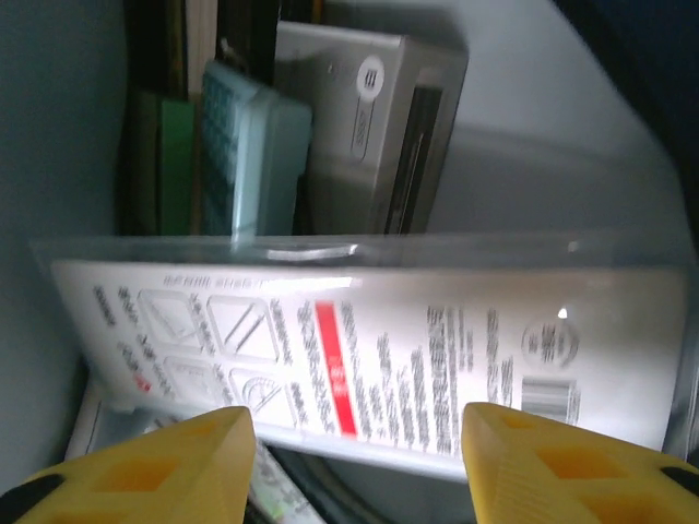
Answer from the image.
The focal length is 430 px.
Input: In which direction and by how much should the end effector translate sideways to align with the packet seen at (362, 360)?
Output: 0.2 centimeters to the right
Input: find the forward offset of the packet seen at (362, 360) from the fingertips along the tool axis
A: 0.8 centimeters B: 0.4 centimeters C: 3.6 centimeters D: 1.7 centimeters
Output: C
